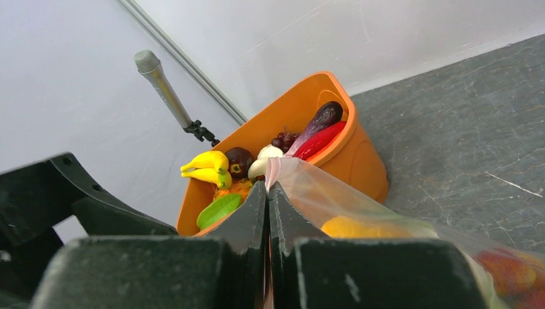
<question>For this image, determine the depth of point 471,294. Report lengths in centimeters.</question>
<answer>3.0</answer>
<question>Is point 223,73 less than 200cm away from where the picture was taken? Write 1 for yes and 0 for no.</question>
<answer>1</answer>
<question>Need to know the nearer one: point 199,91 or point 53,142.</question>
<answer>point 53,142</answer>
